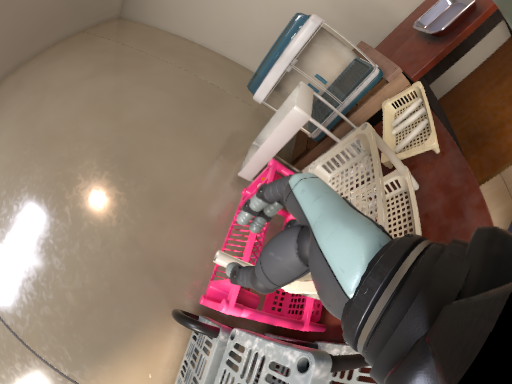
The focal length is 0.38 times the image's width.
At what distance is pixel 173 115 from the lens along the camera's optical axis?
2.348ft

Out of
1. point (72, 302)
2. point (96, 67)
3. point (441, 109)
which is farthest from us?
point (96, 67)

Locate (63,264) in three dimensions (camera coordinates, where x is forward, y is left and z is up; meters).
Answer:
(0.320, 0.538, -0.202)

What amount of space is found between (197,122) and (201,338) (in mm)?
766

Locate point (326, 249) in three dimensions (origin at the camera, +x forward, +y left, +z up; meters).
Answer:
(0.077, -0.030, -0.025)

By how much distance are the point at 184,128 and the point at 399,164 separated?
729mm

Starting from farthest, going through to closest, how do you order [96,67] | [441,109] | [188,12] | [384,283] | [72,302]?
[188,12] > [96,67] > [441,109] > [72,302] > [384,283]

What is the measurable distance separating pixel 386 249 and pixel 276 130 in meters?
0.463

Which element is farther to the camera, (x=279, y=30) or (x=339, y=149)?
(x=279, y=30)

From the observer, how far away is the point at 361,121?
1.961 ft

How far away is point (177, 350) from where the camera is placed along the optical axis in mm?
380

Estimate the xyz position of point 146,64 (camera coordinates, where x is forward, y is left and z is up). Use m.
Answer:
(0.769, 0.592, 0.689)

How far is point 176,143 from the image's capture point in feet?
2.195

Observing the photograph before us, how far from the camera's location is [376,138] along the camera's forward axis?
0.920ft

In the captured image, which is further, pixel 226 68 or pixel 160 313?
pixel 226 68

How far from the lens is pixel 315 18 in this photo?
39.3 cm

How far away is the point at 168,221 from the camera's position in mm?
542

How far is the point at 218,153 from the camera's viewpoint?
2.433 ft

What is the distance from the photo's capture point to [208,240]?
1.896 ft

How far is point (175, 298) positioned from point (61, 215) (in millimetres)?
431

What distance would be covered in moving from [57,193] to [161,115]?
0.502 meters

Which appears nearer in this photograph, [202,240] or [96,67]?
[202,240]

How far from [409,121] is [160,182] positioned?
0.780 meters
